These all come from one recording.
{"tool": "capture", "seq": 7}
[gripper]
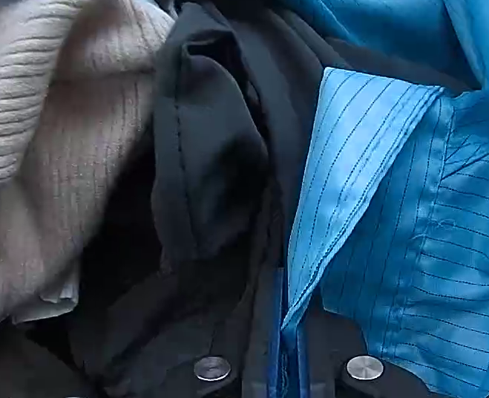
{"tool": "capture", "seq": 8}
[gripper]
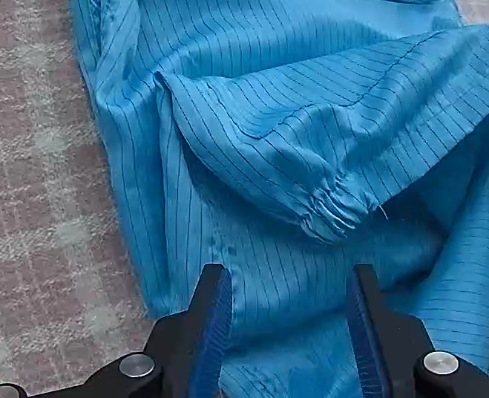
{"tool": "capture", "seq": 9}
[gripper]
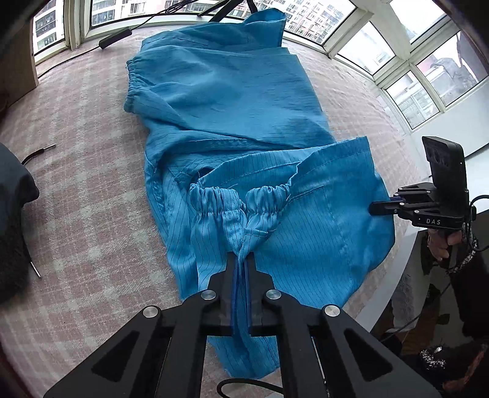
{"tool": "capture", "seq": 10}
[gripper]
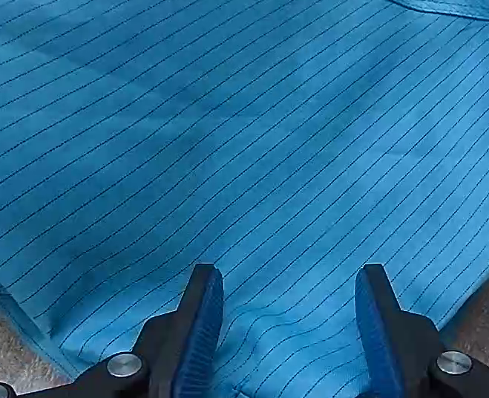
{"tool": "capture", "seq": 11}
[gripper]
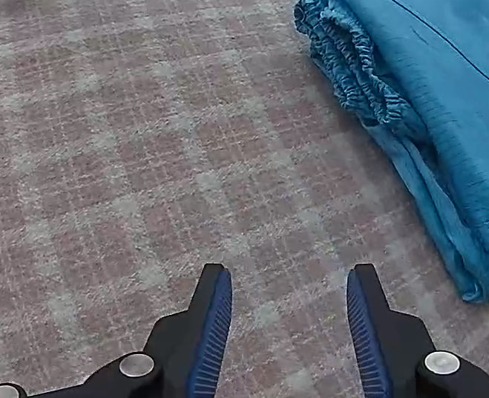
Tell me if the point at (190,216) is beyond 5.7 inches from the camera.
yes

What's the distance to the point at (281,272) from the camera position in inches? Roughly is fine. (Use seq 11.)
roughly 9 inches

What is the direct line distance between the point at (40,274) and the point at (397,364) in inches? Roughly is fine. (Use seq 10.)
roughly 4 inches

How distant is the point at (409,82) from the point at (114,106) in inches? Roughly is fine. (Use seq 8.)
roughly 5 inches

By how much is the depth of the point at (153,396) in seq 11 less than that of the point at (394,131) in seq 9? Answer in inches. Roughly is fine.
19 inches

